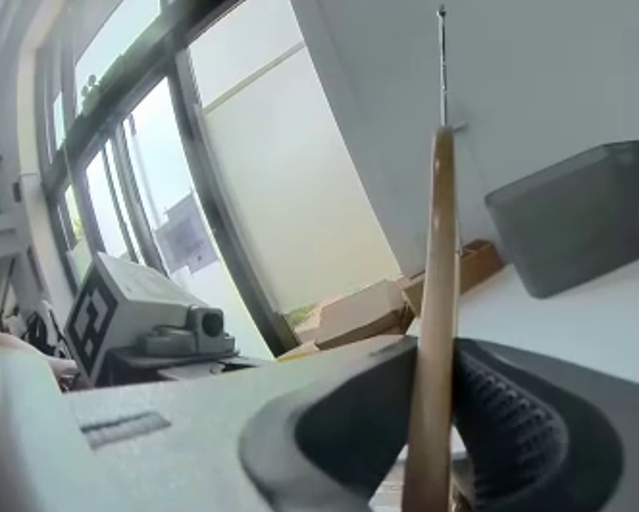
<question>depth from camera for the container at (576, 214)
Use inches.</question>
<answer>15.8 inches</answer>
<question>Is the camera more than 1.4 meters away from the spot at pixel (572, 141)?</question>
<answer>no</answer>
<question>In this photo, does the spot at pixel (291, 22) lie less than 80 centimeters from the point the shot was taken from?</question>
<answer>no</answer>
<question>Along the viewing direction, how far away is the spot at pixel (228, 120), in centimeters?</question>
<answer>162.6 centimeters</answer>
